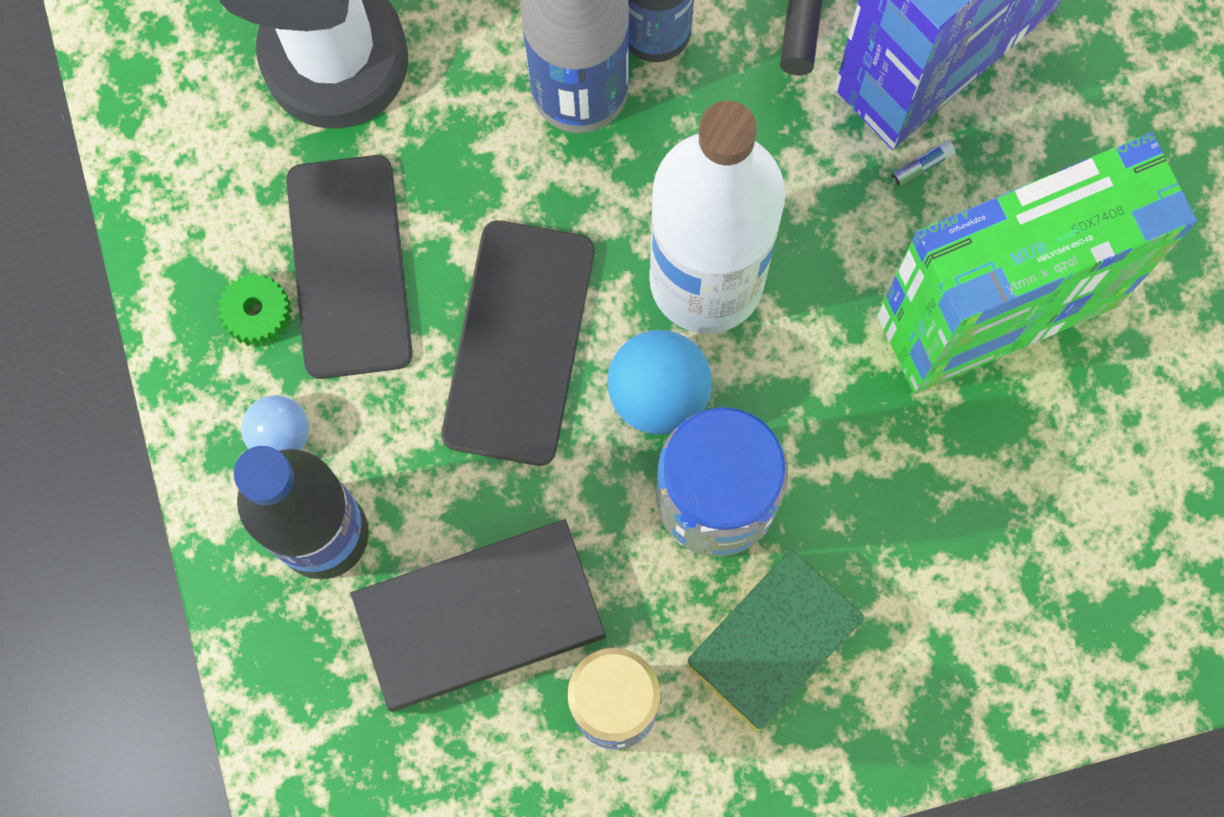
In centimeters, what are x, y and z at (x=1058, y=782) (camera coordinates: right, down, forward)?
(46.4, 38.9, 220.3)

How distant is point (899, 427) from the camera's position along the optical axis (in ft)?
4.515

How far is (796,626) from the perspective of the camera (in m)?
1.321

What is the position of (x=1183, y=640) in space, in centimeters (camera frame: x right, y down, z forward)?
(36.4, 14.8, 134.7)

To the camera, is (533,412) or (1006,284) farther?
(533,412)

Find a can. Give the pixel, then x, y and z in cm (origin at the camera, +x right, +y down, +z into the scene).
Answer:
[614,697], at (0.1, 16.5, 121.0)

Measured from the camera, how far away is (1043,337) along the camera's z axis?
1379 millimetres

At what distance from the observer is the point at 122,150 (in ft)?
4.651

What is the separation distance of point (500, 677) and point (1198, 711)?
17.42 inches

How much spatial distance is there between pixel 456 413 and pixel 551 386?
2.52 inches

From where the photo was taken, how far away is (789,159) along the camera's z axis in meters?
1.413

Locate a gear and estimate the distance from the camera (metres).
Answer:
(251, 297), 1.377 metres

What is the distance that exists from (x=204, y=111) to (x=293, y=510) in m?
0.362

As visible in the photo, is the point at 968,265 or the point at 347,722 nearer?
the point at 968,265

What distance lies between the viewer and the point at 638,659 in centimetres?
121.6

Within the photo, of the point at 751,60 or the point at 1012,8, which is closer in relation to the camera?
the point at 1012,8

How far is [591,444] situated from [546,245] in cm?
13.5

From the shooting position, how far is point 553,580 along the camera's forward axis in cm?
133.2

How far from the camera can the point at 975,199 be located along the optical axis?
1406 mm
